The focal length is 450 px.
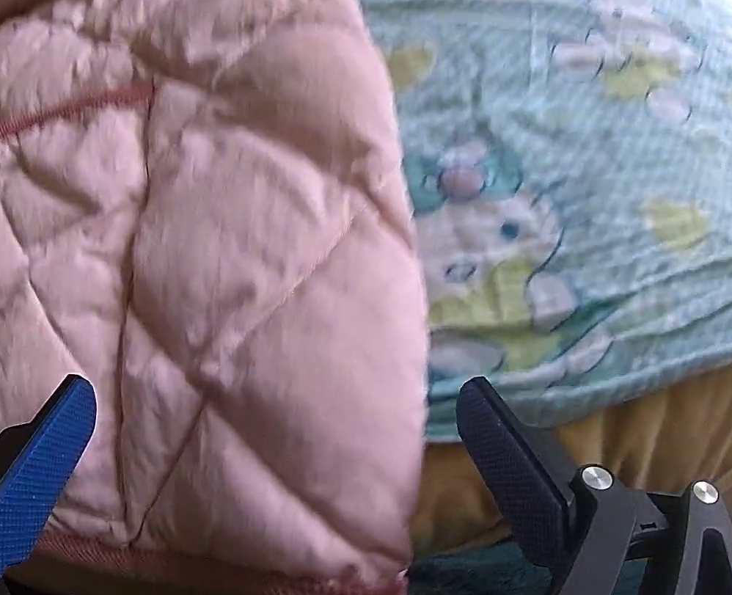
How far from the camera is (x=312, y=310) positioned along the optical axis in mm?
110

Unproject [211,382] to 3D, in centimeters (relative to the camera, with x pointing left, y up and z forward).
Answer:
(3.8, -2.2, 10.8)

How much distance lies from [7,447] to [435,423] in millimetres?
112

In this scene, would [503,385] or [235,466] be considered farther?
[503,385]

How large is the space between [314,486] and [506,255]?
0.312ft

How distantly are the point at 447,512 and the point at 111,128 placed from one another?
6.86 inches

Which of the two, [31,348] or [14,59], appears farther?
[14,59]

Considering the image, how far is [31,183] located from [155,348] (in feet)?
0.296

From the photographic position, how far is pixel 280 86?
138 mm

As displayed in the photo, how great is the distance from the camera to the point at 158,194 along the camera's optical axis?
12.6cm

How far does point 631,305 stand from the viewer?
5.42 inches

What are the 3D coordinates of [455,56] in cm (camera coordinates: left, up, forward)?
(-4.5, 10.6, 18.1)

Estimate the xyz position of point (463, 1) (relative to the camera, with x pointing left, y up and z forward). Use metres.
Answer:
(-0.059, 0.151, 0.196)

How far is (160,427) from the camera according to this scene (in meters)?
0.107

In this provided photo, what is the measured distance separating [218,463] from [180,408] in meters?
0.018

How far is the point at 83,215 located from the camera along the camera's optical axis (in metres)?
0.127

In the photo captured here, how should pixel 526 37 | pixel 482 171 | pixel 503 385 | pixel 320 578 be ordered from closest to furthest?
1. pixel 320 578
2. pixel 503 385
3. pixel 482 171
4. pixel 526 37

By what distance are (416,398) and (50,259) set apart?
0.396 ft

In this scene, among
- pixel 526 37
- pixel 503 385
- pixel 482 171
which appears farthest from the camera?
pixel 526 37

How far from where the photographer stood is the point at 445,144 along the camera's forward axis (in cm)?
16.4

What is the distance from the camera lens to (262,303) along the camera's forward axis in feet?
0.356

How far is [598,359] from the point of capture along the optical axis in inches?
5.21

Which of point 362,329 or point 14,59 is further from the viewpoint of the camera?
point 14,59
